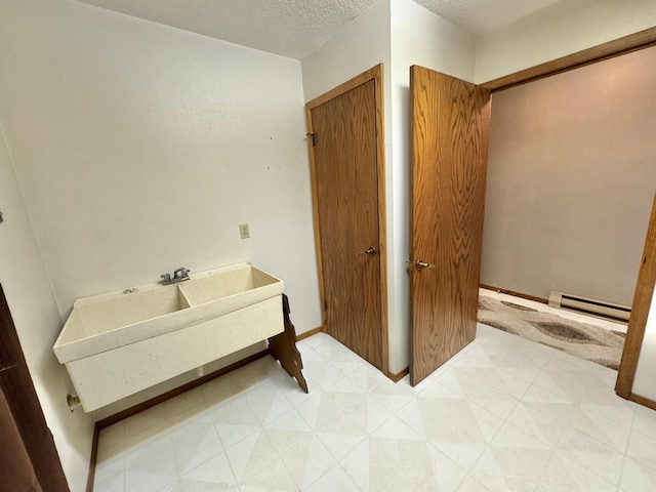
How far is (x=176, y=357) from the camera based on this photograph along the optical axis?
4.36 feet

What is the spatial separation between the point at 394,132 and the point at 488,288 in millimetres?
2627

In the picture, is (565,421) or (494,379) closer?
(565,421)

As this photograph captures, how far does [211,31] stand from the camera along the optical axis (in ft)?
5.17

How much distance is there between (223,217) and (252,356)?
110cm

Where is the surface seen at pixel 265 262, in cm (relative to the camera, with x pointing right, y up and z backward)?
(-48, -13, -206)

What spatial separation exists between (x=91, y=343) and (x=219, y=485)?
0.86 meters

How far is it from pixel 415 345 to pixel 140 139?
79.9 inches

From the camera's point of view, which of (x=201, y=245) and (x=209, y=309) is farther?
(x=201, y=245)

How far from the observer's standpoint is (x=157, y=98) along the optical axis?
5.01 feet

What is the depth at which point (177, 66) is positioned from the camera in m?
1.56

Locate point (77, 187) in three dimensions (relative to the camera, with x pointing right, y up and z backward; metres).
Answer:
(-1.30, 0.31, -1.39)

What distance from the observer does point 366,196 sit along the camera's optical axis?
1.72 m

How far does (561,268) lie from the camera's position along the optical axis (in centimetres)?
266

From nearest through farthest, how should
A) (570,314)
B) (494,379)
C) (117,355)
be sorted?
(117,355) → (494,379) → (570,314)

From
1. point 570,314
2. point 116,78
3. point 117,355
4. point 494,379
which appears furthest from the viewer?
point 570,314

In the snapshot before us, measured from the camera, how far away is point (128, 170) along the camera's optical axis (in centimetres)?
150

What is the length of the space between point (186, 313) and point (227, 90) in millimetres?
1393

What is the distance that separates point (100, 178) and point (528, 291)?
3798 mm

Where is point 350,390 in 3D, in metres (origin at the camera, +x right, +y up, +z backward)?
(0.14, -0.95, -1.76)

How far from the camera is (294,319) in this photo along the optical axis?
2.28 meters

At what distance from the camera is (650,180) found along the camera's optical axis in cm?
211
